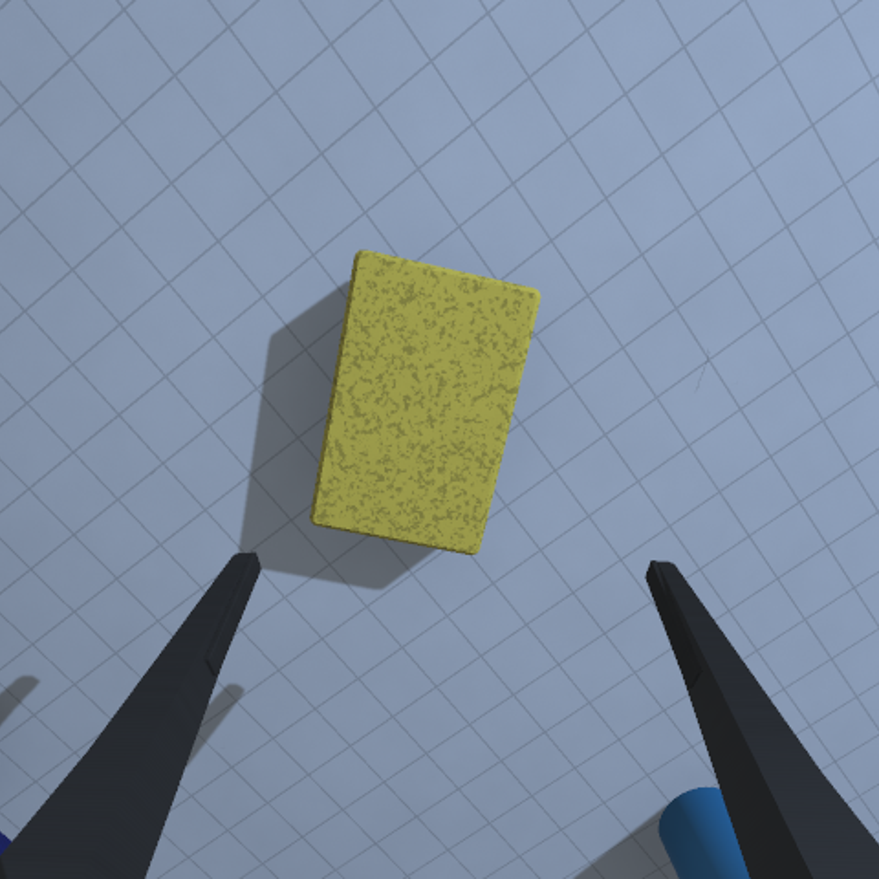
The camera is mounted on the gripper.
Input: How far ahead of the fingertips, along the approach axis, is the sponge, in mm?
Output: 79 mm
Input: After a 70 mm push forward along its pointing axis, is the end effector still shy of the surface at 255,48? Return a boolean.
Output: true
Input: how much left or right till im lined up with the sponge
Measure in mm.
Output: 12 mm to the left
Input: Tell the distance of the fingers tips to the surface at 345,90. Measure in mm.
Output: 185 mm
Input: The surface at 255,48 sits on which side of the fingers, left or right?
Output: left
